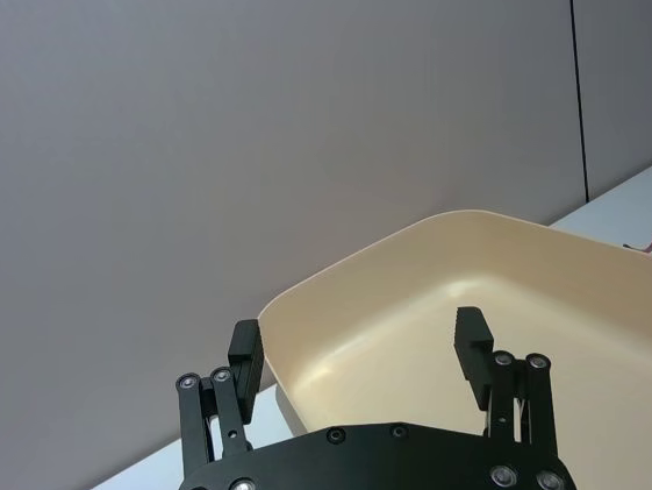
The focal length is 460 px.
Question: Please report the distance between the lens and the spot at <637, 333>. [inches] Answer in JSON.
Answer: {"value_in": 12.8}

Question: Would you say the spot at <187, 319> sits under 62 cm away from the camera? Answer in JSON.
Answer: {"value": true}

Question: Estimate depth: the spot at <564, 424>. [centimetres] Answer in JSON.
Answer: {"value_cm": 29.8}

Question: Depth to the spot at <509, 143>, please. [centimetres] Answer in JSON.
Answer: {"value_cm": 47.5}

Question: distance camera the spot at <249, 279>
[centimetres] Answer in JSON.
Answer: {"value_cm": 39.1}

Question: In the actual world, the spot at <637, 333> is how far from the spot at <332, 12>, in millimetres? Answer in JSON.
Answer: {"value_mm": 334}

